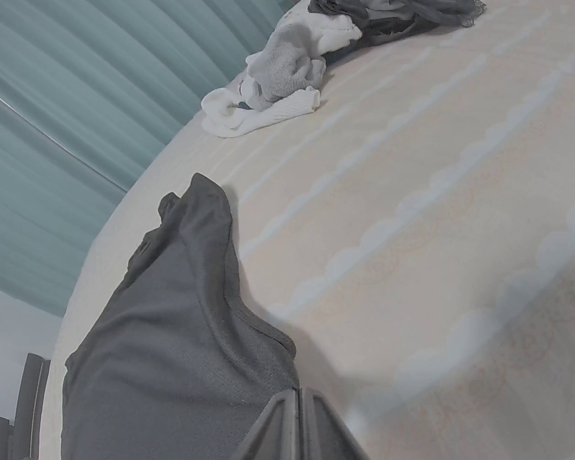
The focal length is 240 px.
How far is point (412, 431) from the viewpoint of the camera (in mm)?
69

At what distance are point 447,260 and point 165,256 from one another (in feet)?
0.952

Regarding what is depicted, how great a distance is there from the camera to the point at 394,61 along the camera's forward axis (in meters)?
0.261

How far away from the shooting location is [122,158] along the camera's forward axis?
1396mm

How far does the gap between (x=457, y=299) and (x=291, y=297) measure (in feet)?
0.319

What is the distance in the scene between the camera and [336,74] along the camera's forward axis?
32.8cm

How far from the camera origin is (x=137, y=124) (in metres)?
1.320

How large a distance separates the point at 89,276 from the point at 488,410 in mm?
1115

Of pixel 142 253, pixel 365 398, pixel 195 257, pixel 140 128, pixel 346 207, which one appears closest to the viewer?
pixel 365 398

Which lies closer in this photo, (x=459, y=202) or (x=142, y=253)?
(x=459, y=202)

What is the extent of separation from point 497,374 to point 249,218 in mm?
220

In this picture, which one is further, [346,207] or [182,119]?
[182,119]

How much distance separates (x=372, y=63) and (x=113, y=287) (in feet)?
2.025

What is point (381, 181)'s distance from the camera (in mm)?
162

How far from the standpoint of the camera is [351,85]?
27.9 cm

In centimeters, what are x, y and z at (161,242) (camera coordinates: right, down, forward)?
(-17.1, 1.3, 30.2)

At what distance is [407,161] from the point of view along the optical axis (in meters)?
0.159

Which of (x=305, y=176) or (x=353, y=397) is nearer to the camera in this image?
(x=353, y=397)

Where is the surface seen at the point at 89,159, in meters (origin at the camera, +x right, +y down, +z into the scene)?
(-1.302, -0.515, 1.300)

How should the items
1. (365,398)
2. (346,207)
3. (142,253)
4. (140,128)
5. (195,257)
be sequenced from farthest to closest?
(140,128)
(142,253)
(195,257)
(346,207)
(365,398)

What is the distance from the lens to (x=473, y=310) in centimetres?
8.4

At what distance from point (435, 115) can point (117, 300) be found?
449 mm

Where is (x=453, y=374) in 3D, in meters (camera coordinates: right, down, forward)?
(0.070, 0.057, 0.074)
